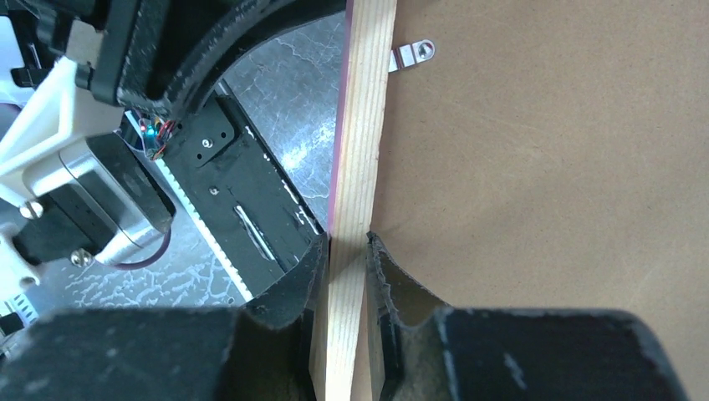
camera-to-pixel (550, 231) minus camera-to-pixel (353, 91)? About 0.041 metres
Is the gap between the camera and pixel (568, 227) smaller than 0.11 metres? No
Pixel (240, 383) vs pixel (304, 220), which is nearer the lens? Pixel (240, 383)
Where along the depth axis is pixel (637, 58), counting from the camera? About 0.154 metres
